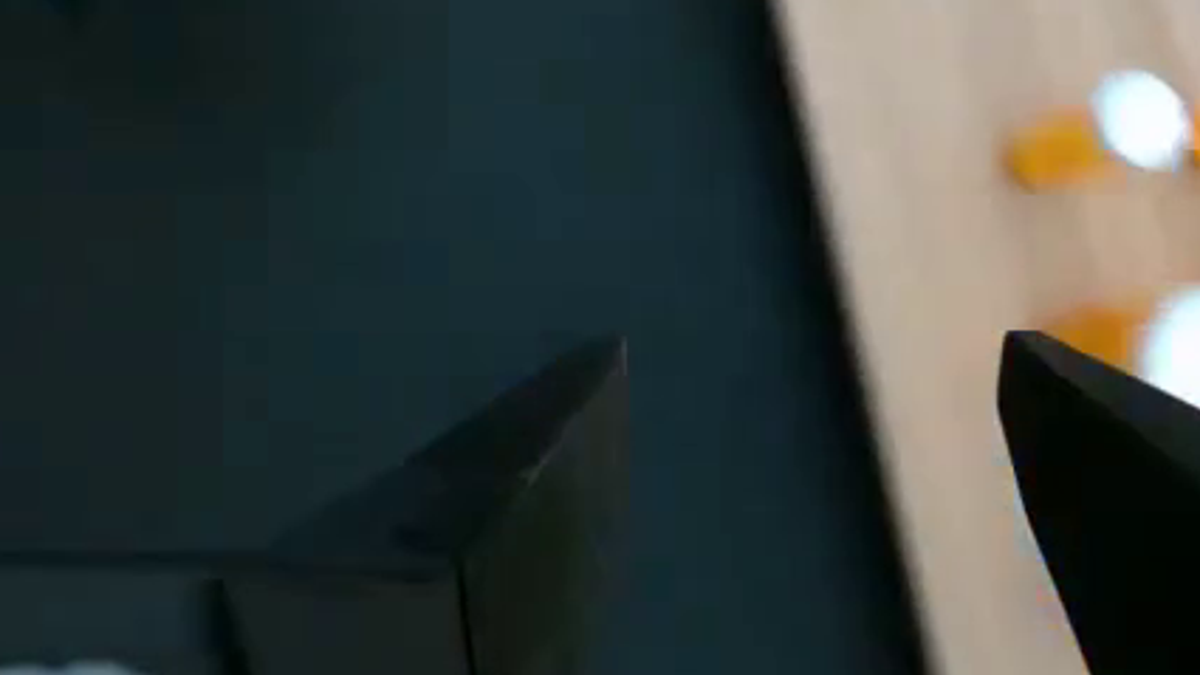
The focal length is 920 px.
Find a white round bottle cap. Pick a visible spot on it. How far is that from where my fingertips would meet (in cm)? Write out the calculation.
Where the fingertips would meet: at (814, 365), depth ~ 10.9 cm
White round bottle cap: at (1136, 105), depth ~ 25.6 cm
Ahead = object depth - fingertip depth = 25.6 - 10.9 = 14.7 cm
Right of the fingertips ~ 10.5 cm
Down from the fingertips ~ -4.8 cm
Straight-line distance = sqrt(ahead**2 + right**2 + down**2) = sqrt(14.7**2 + 10.5**2 + (-4.8)**2) = 18.7 cm
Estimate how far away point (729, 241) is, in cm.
33.5
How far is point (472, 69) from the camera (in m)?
0.324
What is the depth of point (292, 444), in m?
0.297
